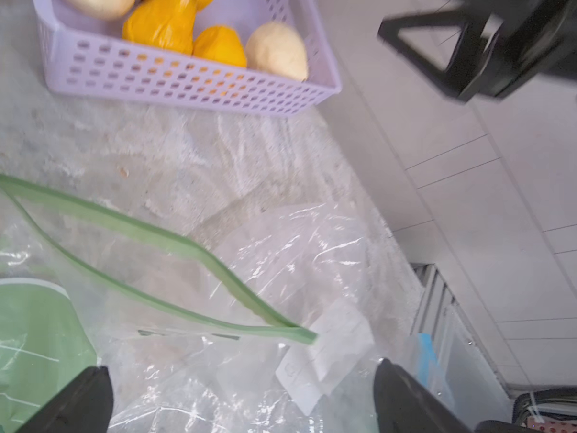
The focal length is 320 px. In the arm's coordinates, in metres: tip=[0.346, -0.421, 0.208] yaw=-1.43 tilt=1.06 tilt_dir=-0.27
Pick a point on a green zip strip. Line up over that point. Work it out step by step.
Green zip strip: pixel (14, 187)
Spot straight below the gripper: (96, 367)
Offset right in the picture ~ -0.079 m
Offset up in the picture ~ 0.110 m
Picture right, in the arm's axes = (cos(yaw), sin(yaw)) = (cos(-1.43), sin(-1.43)) = (0.140, -0.990)
Picture up, in the arm's axes = (-sin(yaw), cos(yaw)) = (0.990, 0.140)
Move = offset right * picture right + offset up * picture up = -0.079 * (0.140, -0.990) + 0.110 * (0.990, 0.140) = (0.098, 0.094) m
New position = tip + move = (0.346, -0.421) + (0.098, 0.094) = (0.444, -0.327) m
Distance to move = sqrt(0.098**2 + 0.094**2) = 0.136 m
Lined up before the move (within 0.02 m)? 0.136 >= 0.02, so no
